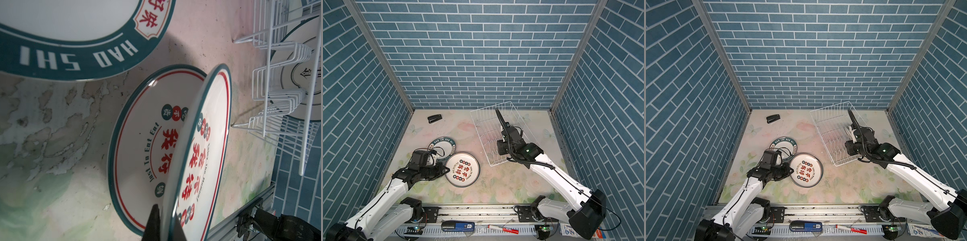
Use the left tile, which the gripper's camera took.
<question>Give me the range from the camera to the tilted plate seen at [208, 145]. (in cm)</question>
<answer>16.4 cm.</answer>
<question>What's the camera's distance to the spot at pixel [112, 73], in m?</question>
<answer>0.090 m.</answer>
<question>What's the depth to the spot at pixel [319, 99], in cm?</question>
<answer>29.6 cm.</answer>
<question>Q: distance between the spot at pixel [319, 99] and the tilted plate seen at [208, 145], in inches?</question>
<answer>12.9 in.</answer>
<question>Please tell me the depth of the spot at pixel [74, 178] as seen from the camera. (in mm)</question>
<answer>117 mm.</answer>
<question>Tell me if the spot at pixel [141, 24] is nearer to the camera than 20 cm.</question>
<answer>Yes.</answer>
